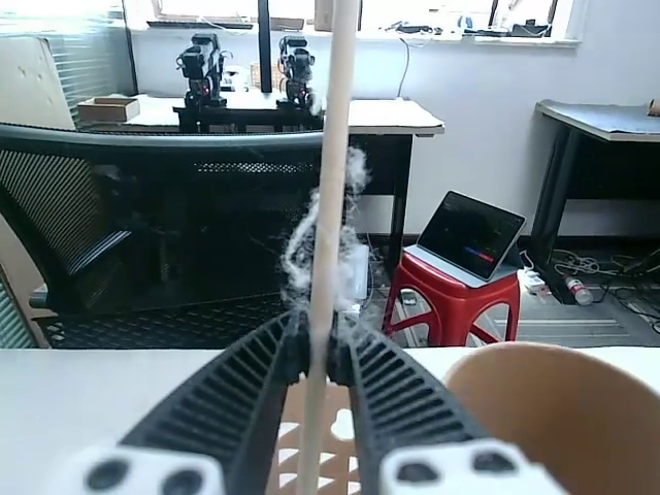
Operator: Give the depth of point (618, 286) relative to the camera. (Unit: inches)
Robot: approximately 76.8 inches
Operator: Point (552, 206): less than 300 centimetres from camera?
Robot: yes
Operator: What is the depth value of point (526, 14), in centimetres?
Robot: approximately 190.5 centimetres
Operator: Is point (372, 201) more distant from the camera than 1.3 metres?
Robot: yes
